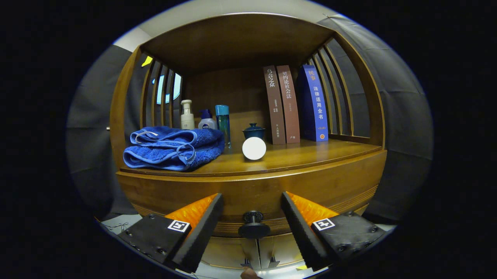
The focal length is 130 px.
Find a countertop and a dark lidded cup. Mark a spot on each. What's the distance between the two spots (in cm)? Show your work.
Countertop: pixel (303, 157), depth ≈ 18.1 cm
Dark lidded cup: pixel (254, 131), depth ≈ 36.9 cm
Difference across the image ≈ 9.4 cm
Depth difference = 36.9 - 18.1 = 18.8 cm
Distance = sqrt(difference across the image^2 + depth difference^2) = sqrt(9.4^2 + 18.8^2) = 21.0 cm
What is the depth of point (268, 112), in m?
0.482
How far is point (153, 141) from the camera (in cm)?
17.6
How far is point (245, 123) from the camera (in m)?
0.489
